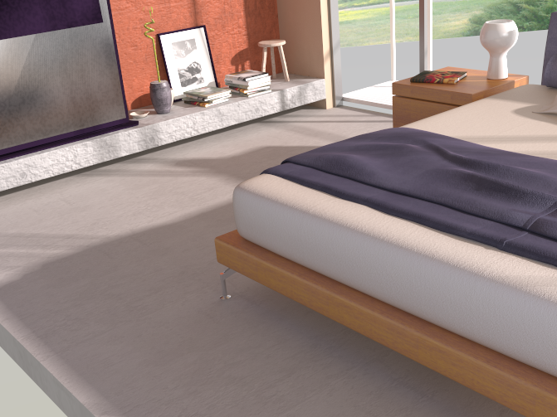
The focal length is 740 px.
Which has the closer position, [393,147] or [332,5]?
[393,147]

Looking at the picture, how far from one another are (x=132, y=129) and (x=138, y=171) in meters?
0.31

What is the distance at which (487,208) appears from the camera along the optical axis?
2597 millimetres

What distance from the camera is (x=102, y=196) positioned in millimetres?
4912

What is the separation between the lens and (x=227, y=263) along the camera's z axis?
10.8 ft

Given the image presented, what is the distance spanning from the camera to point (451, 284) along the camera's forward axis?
7.58 feet

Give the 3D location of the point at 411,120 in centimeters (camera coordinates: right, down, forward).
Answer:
(85, -56, 473)

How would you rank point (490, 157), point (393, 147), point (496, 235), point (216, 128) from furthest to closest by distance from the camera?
point (216, 128) > point (393, 147) > point (490, 157) > point (496, 235)

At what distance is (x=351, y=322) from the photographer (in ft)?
8.85

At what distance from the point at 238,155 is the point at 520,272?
3497 millimetres

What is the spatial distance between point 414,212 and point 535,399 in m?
0.80

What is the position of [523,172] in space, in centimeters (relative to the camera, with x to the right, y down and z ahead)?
(95, -14, 287)

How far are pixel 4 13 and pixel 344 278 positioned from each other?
10.7 feet

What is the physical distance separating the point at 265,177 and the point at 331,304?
726 millimetres

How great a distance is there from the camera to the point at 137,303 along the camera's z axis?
345 centimetres

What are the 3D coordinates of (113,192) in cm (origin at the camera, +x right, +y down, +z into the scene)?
(-111, -11, 495)

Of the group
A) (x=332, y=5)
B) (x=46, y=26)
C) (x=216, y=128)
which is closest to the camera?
(x=46, y=26)

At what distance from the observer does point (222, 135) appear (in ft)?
19.9

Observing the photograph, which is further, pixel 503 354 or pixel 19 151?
pixel 19 151

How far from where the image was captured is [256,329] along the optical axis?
10.3 ft

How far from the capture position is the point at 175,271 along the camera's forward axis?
12.2 feet

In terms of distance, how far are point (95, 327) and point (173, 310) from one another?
1.16 feet

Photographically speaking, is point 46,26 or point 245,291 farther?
point 46,26
